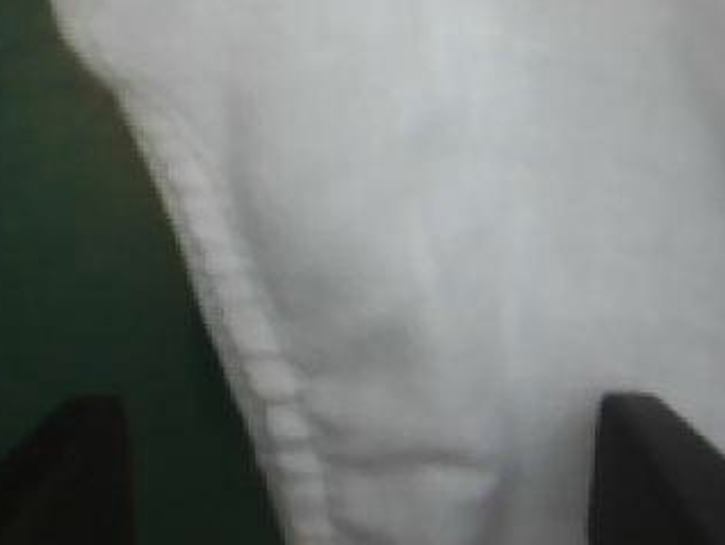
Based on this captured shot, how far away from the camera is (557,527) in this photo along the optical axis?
0.129 metres

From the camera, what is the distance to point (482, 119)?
11.3 cm

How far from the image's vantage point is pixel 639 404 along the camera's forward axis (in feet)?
0.375

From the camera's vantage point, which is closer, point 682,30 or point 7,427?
point 682,30

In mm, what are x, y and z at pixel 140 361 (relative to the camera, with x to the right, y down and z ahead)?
(-26, 10, 132)

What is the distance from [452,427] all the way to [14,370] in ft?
0.174

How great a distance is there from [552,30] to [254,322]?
0.146ft

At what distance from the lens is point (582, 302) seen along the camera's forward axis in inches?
4.68

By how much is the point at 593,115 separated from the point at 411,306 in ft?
0.090

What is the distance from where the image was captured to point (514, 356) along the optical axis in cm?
12.1

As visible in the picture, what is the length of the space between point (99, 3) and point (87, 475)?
4.6 cm

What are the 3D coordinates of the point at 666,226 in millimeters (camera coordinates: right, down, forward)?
(31, -5, 114)

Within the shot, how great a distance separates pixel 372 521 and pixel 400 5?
58 millimetres

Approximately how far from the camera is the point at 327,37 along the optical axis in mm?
110

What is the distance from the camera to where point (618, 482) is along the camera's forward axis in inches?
4.34

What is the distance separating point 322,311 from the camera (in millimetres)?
120

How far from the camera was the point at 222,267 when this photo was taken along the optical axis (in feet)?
0.398

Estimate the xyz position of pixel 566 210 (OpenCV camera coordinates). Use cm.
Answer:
(2.1, -0.6, 11.5)
